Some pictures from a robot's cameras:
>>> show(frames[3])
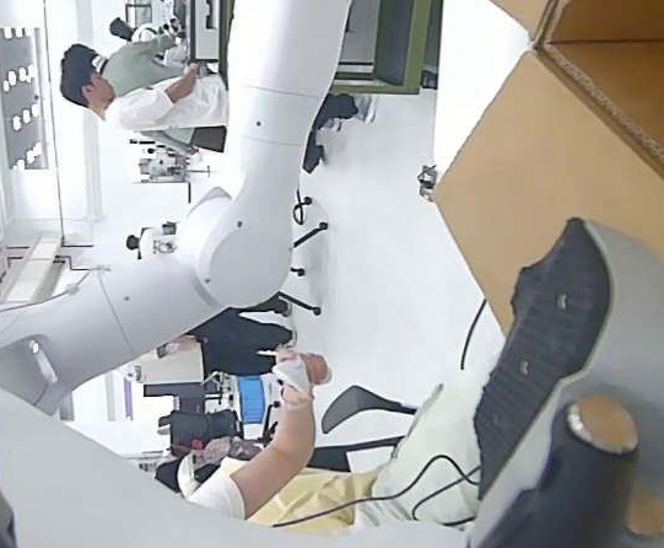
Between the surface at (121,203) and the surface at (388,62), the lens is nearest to the surface at (388,62).
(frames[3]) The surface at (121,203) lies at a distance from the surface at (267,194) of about 6.00 m.
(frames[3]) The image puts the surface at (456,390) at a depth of 1.03 m.
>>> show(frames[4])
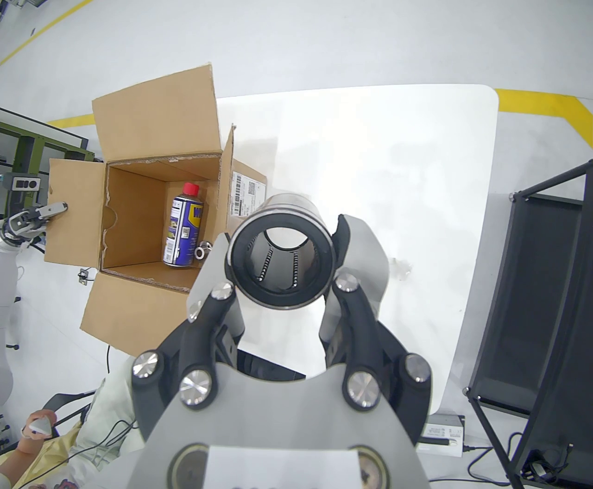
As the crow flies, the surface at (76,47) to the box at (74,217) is 2.97 m.
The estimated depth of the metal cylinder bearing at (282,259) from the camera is 0.15 m.
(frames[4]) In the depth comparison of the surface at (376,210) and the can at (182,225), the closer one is the surface at (376,210).
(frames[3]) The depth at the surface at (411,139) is 2.46 m.
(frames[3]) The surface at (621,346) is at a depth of 0.08 m.
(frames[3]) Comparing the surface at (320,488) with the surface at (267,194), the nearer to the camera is the surface at (267,194).
